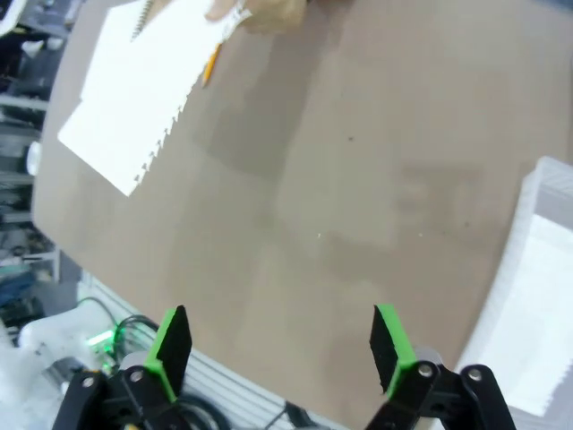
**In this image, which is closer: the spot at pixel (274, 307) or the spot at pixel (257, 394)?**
spot at pixel (274, 307)

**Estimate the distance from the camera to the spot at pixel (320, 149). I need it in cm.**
35.9

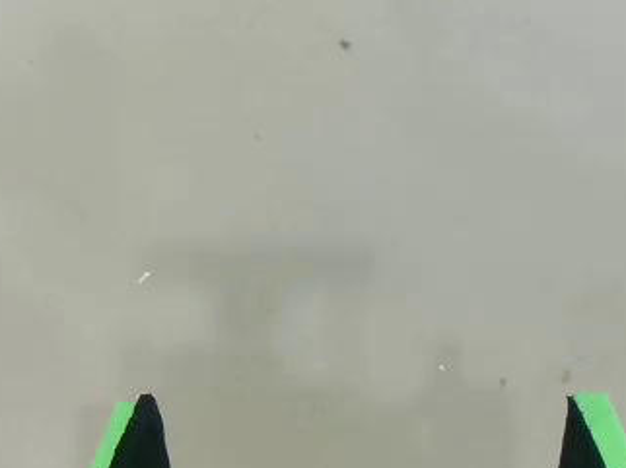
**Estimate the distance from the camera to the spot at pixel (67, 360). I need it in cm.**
24.0

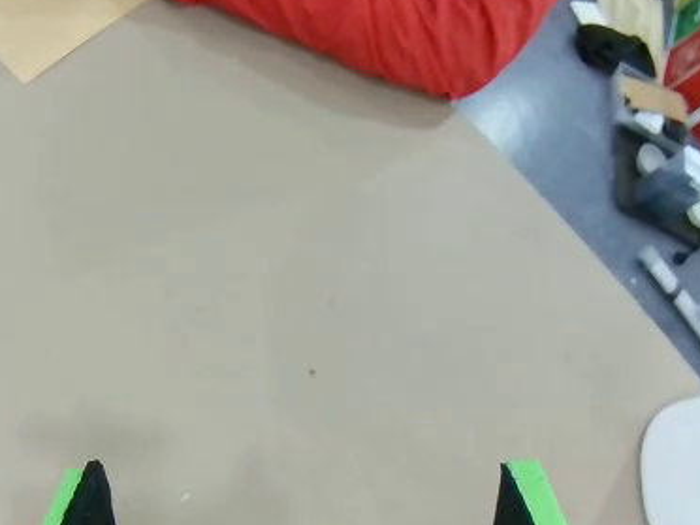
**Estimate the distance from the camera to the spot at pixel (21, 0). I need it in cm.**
44.9

